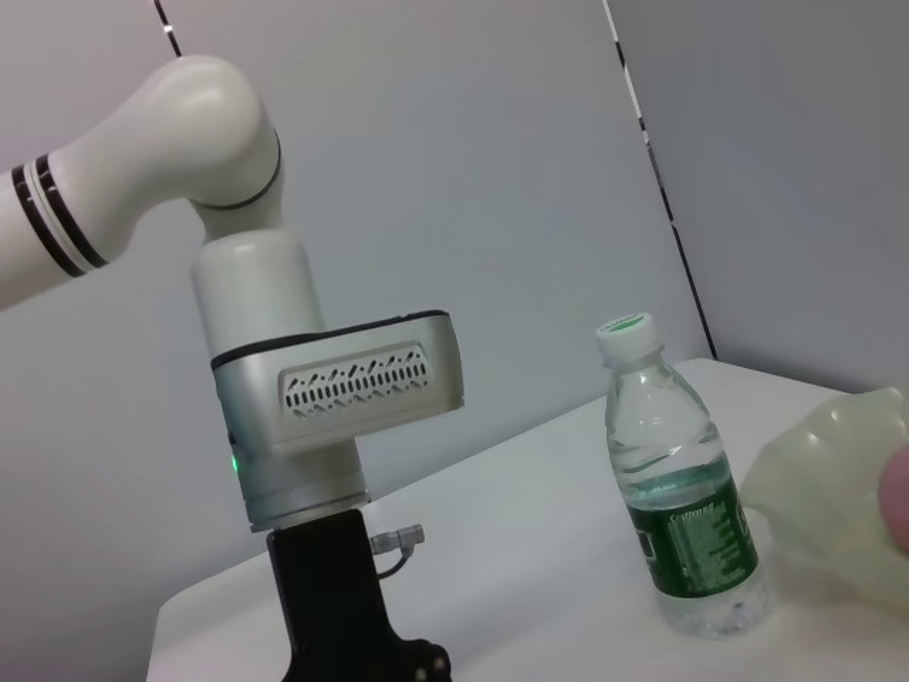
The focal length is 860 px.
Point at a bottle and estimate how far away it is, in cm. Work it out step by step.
Location: (681, 499)
Edge pixels: (621, 319), (727, 636)
Size in pixels = sqrt((727 - 621)^2 + (636 - 319)^2) = 334 px
Physical size ≈ 17.8 cm
Depth = focal length * physical size / size in pixels = 860 * 17.8 / 334 = 45.8 cm
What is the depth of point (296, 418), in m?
0.360
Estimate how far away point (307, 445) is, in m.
0.363
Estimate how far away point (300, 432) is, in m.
0.361
